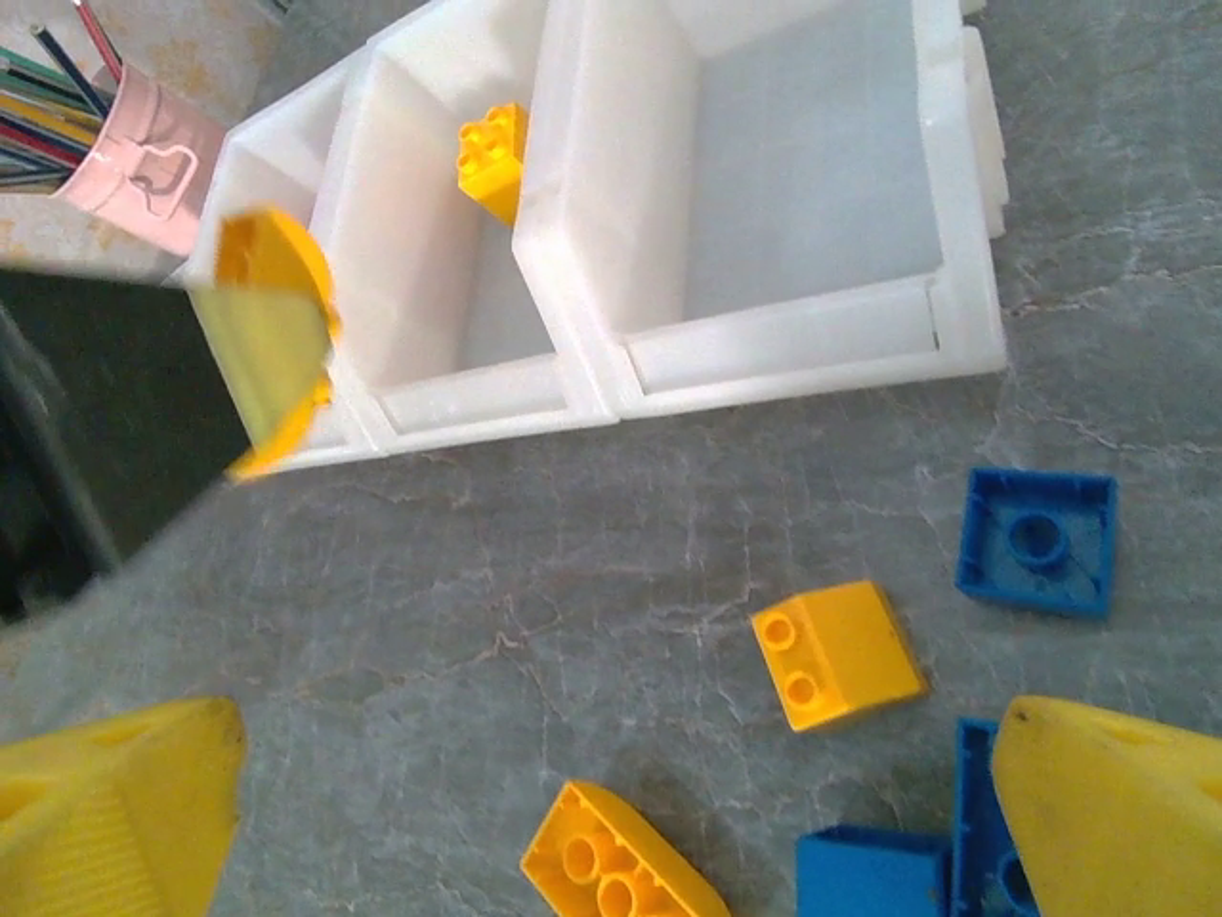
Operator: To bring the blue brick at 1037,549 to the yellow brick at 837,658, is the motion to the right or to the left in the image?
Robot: left
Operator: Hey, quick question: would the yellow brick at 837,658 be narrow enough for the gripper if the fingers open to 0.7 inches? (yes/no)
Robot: no
